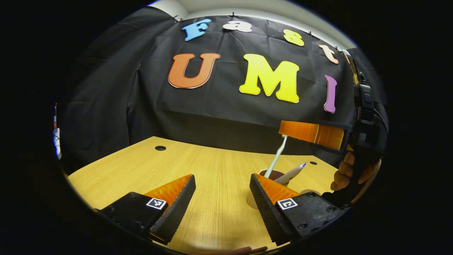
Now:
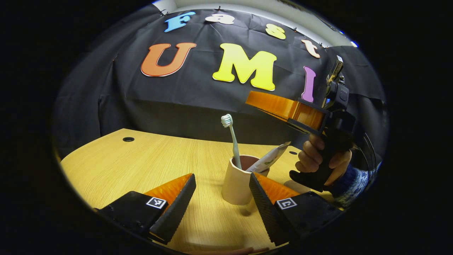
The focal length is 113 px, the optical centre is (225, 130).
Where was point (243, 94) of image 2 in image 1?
[269, 107]
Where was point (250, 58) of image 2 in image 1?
[273, 69]
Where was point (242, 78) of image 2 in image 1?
[267, 90]
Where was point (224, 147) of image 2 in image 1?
[250, 158]
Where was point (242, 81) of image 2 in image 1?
[267, 94]
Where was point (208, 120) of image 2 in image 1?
[237, 132]
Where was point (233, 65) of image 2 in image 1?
[258, 77]
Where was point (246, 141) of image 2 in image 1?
[271, 152]
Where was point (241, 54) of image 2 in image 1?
[265, 65]
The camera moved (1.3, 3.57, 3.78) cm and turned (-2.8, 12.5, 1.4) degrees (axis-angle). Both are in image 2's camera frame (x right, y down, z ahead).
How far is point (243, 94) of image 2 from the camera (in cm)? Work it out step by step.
Same point in image 1: (269, 107)
Lens distortion: too large to triangulate
Depth ≈ 53.2 cm
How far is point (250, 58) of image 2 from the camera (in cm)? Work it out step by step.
Same point in image 1: (273, 69)
Lens distortion: too large to triangulate
Depth ≈ 49.6 cm
